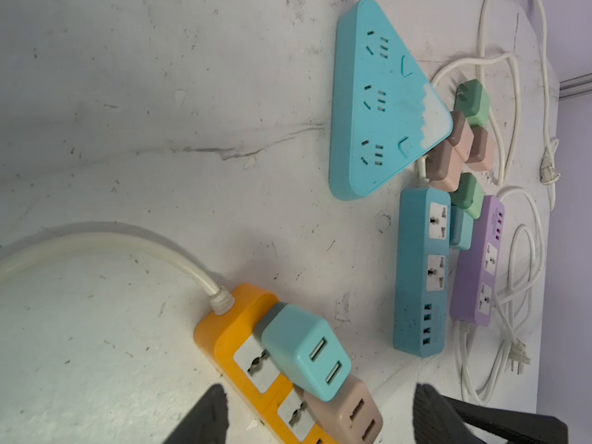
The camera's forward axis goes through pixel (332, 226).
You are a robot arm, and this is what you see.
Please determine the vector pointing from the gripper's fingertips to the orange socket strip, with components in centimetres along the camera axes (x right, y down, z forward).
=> [-5.5, 1.0, 8.3]
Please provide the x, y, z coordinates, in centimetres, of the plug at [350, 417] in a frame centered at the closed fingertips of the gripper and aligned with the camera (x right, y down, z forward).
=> [1.5, 5.4, 8.7]
